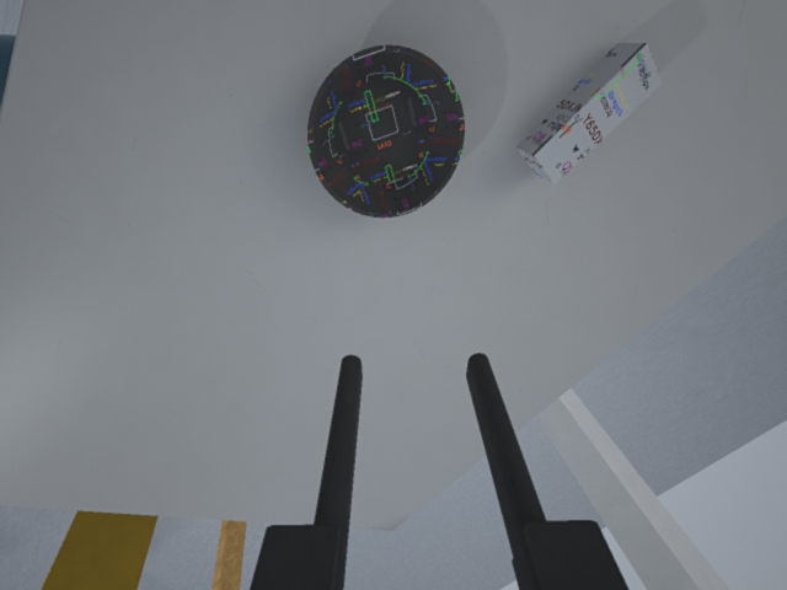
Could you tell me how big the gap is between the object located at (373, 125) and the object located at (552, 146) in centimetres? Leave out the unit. 7
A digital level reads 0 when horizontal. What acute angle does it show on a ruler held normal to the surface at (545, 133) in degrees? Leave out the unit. 1
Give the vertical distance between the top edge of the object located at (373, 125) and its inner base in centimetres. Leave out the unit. 3
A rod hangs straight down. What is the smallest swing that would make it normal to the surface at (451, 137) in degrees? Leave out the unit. 57
